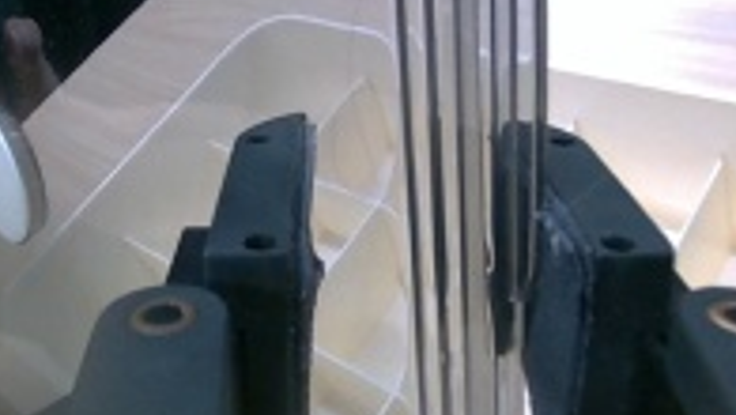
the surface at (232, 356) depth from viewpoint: 2.7 inches.
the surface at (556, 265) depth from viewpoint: 3.3 inches.
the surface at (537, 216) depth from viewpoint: 3.4 inches.
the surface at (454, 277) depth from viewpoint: 3.5 inches.
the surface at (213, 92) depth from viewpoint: 7.4 inches.
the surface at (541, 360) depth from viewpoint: 3.5 inches.
